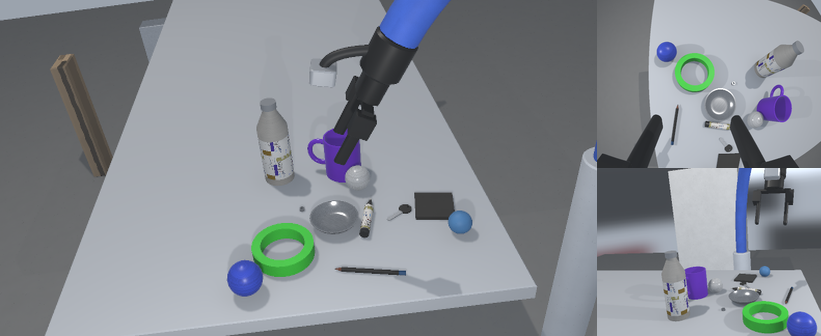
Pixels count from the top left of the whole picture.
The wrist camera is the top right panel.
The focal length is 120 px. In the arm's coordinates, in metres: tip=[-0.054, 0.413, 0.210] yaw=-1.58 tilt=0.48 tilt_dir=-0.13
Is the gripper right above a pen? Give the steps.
Pen: pixel (674, 125)
Where the gripper would land: (691, 112)
Offset right in the image ≈ -0.044 m
Offset up in the image ≈ -0.036 m
Image right, in the arm's axes = (cos(yaw), sin(yaw)) = (cos(-1.58), sin(-1.58)) = (-0.009, -1.000)
Image up, in the arm's axes = (-sin(yaw), cos(yaw)) = (1.000, -0.009)
Move = offset right × image right + offset up × image up = -0.044 × (-0.009, -1.000) + (-0.036) × (1.000, -0.009) = (-0.036, 0.044) m
New position = tip + move = (-0.054, 0.413) + (-0.036, 0.044) = (-0.090, 0.457) m
Distance to move = √((-0.036)² + 0.044²) = 0.057 m
Lined up (within 0.02 m)? 0.057 ≥ 0.02, so no
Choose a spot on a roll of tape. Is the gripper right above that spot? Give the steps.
Roll of tape: pixel (699, 59)
Where the gripper would land: (691, 112)
Offset right in the image ≈ 0.019 m
Offset up in the image ≈ 0.144 m
Image right, in the arm's axes = (cos(yaw), sin(yaw)) = (cos(-1.58), sin(-1.58)) = (-0.009, -1.000)
Image up, in the arm's axes = (-sin(yaw), cos(yaw)) = (1.000, -0.009)
Move = offset right × image right + offset up × image up = 0.019 × (-0.009, -1.000) + 0.144 × (1.000, -0.009) = (0.144, -0.020) m
New position = tip + move = (-0.054, 0.413) + (0.144, -0.020) = (0.090, 0.393) m
Distance to move = √(0.144² + (-0.020)²) = 0.145 m
Lined up (within 0.02 m)? 0.145 ≥ 0.02, so no
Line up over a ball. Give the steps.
Ball: pixel (666, 52)
Where the gripper would land: (691, 112)
Offset right in the image ≈ -0.066 m
Offset up in the image ≈ 0.149 m
Image right, in the arm's axes = (cos(yaw), sin(yaw)) = (cos(-1.58), sin(-1.58)) = (-0.009, -1.000)
Image up, in the arm's axes = (-sin(yaw), cos(yaw)) = (1.000, -0.009)
Move = offset right × image right + offset up × image up = -0.066 × (-0.009, -1.000) + 0.149 × (1.000, -0.009) = (0.150, 0.065) m
New position = tip + move = (-0.054, 0.413) + (0.150, 0.065) = (0.096, 0.478) m
Distance to move = √(0.150² + 0.065²) = 0.163 m
Lined up to begin with (within 0.02 m)? 0.163 ≥ 0.02, so no
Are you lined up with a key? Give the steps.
Key: pixel (726, 146)
Where the gripper would land: (691, 112)
Offset right in the image ≈ 0.101 m
Offset up in the image ≈ -0.099 m
Image right, in the arm's axes = (cos(yaw), sin(yaw)) = (cos(-1.58), sin(-1.58)) = (-0.009, -1.000)
Image up, in the arm's axes = (-sin(yaw), cos(yaw)) = (1.000, -0.009)
Move = offset right × image right + offset up × image up = 0.101 × (-0.009, -1.000) + (-0.099) × (1.000, -0.009) = (-0.100, -0.100) m
New position = tip + move = (-0.054, 0.413) + (-0.100, -0.100) = (-0.154, 0.313) m
Distance to move = √((-0.100)² + (-0.100)²) = 0.141 m
Lined up (within 0.02 m)? 0.141 ≥ 0.02, so no
